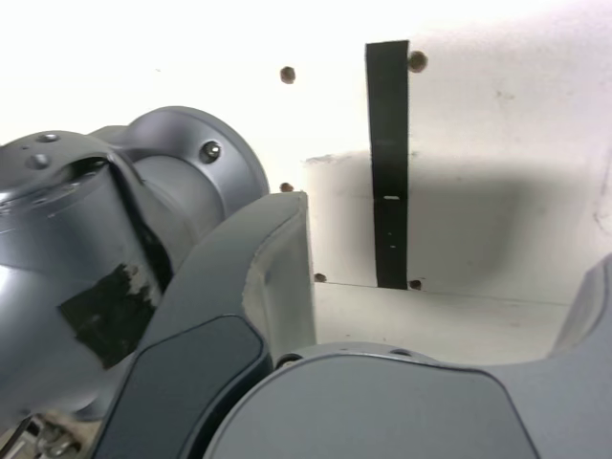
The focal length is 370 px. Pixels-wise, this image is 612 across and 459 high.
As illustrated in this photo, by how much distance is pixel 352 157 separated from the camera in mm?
207

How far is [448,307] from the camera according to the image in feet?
0.805

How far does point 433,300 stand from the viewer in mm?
246

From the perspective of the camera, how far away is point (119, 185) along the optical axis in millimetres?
154

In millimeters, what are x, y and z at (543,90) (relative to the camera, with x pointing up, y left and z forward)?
(62, -107, 165)

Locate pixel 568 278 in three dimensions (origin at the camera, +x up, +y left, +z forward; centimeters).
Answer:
(-2.8, -15.1, 21.1)

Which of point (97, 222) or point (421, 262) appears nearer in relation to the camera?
point (97, 222)

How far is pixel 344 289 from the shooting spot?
0.262m

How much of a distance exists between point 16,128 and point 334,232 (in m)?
0.239

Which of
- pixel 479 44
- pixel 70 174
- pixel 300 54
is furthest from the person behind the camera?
pixel 300 54

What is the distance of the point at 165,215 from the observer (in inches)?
7.02

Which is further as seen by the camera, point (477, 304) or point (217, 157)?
point (477, 304)

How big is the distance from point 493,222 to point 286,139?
0.124 m

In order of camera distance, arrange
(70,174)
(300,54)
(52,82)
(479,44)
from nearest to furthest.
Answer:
(70,174) < (479,44) < (300,54) < (52,82)

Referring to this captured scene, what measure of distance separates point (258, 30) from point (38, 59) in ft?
0.488

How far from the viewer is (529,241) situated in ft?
0.674

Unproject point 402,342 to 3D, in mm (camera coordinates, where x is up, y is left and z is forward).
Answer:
(-83, -73, 275)

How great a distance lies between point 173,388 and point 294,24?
172 mm

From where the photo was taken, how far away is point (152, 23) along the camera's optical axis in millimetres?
198

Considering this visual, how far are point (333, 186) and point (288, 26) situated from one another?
0.088 metres

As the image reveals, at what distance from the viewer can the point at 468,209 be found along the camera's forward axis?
0.205 metres

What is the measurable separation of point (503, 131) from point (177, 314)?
0.565ft

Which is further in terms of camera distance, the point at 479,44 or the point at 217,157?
the point at 217,157
